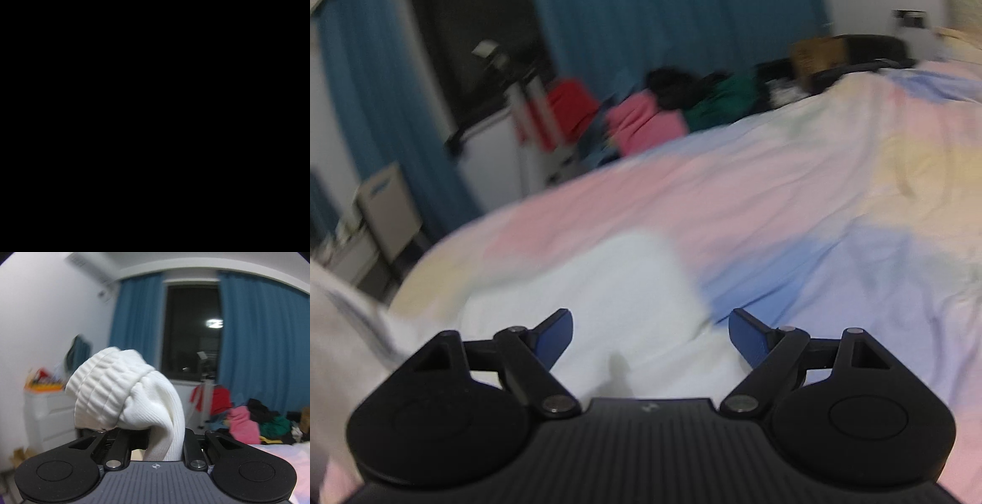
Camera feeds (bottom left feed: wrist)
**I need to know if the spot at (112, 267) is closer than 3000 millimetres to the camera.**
Yes.

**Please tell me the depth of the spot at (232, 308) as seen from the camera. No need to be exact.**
138 centimetres.

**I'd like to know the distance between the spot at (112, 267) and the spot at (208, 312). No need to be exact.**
160 centimetres.

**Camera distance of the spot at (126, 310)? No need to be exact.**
183 centimetres.

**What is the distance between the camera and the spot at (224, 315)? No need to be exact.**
141 centimetres.

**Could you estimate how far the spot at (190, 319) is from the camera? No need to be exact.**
174 centimetres.

